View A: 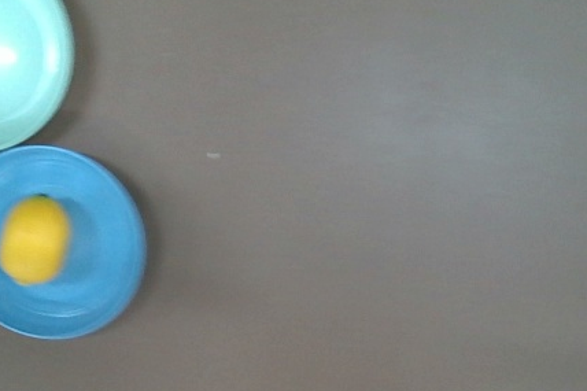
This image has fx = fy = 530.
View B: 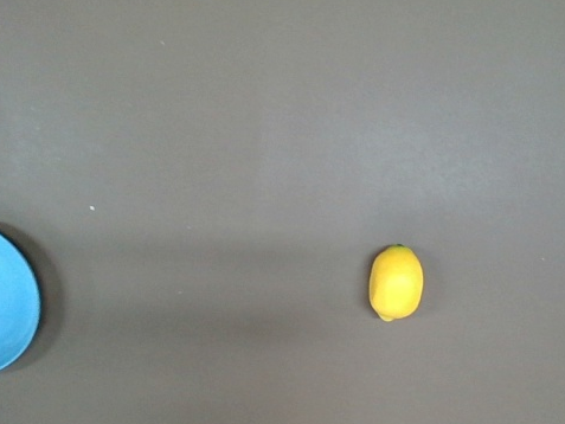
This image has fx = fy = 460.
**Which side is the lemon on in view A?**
Left.

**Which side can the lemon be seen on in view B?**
Right.

